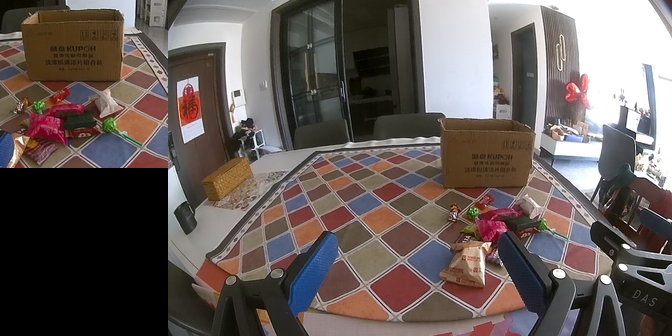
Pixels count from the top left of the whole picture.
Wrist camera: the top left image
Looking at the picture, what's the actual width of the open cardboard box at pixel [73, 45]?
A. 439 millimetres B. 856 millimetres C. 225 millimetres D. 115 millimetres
C. 225 millimetres
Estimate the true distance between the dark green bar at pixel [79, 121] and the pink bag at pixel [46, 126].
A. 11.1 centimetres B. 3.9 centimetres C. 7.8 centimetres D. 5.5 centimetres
D. 5.5 centimetres
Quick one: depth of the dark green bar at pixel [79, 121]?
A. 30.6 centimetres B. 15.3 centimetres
A. 30.6 centimetres
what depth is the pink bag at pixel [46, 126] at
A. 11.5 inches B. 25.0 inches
A. 11.5 inches
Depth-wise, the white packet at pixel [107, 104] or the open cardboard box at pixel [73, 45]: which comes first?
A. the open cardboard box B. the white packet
B. the white packet
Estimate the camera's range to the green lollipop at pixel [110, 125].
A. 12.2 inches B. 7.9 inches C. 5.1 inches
A. 12.2 inches
